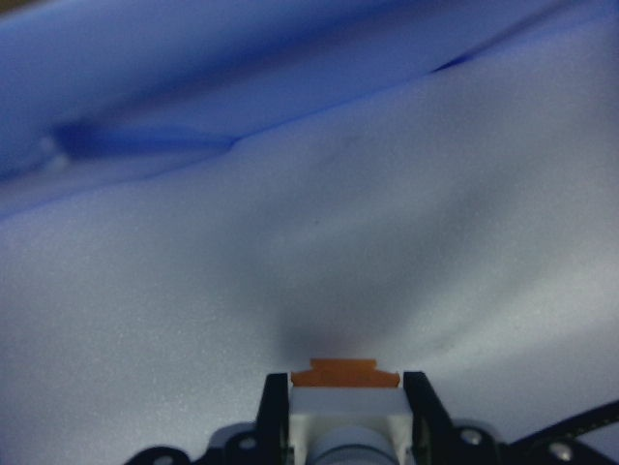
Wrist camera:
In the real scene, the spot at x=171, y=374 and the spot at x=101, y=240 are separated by 6.9 centimeters, point to point.
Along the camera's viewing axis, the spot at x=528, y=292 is 20.6 centimeters out.
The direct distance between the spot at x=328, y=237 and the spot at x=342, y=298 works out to 2.9 centimeters.
